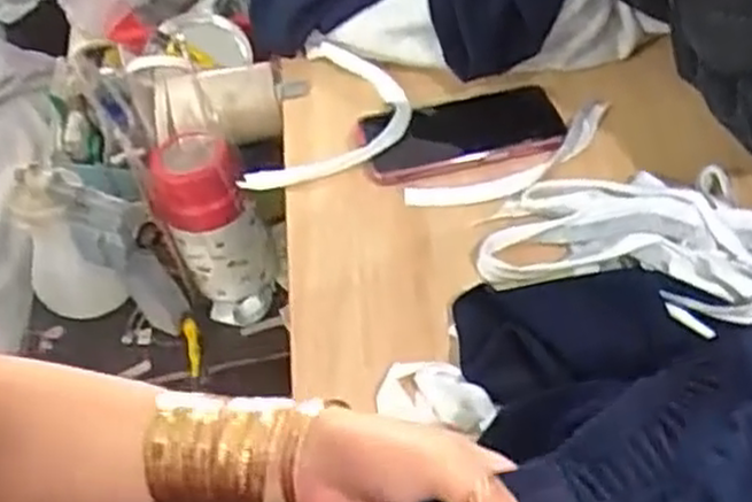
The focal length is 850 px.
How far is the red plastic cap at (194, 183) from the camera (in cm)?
93.1
